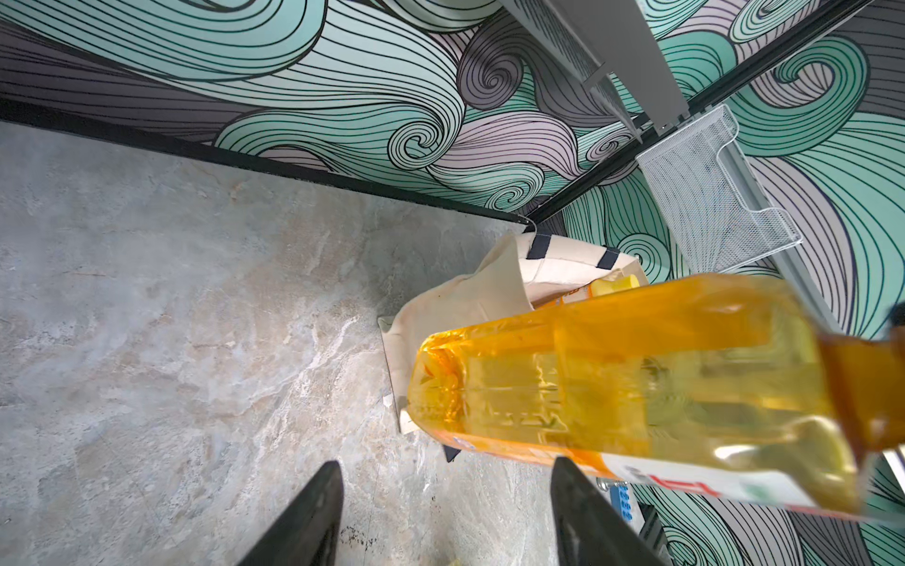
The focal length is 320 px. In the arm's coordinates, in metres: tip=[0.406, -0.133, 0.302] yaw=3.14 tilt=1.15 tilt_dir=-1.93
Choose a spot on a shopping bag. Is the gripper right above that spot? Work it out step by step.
Shopping bag: at (456, 303)
Spot straight below the gripper: (251, 489)
Offset right in the image ≈ 0.116 m
Offset up in the image ≈ 0.152 m
Image right, in the arm's axes = (cos(yaw), sin(yaw)) = (cos(3.14), sin(3.14)) = (-1.000, 0.002)
Image up, in the arm's axes = (-sin(yaw), cos(yaw)) = (-0.002, -1.000)
Move = offset right × image right + offset up × image up = 0.116 × (-1.000, 0.002) + 0.152 × (-0.002, -1.000) = (-0.116, -0.152) m
Goal = tip + move = (0.406, -0.133) + (-0.116, -0.152) = (0.290, -0.285) m
Length of the move = √((-0.116)² + (-0.152)²) = 0.191 m
Lined up (within 0.02 m)? 0.191 ≥ 0.02, so no
